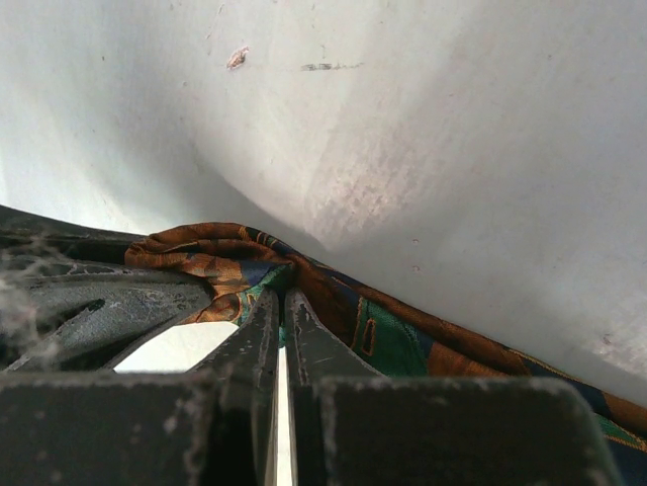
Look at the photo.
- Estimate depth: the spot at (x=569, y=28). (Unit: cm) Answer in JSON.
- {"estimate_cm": 8.5}
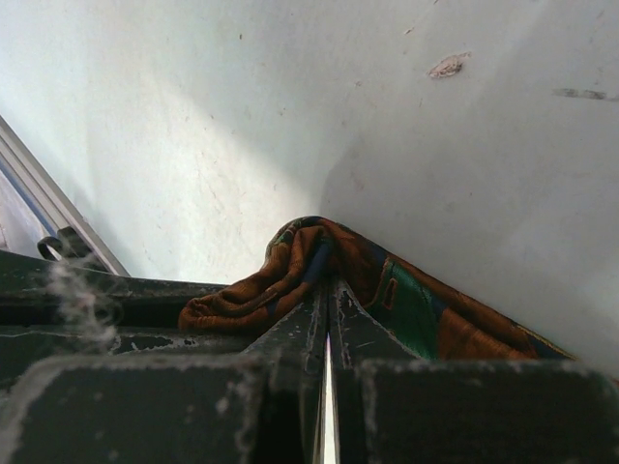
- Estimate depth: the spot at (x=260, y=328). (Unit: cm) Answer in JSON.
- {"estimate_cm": 11.0}
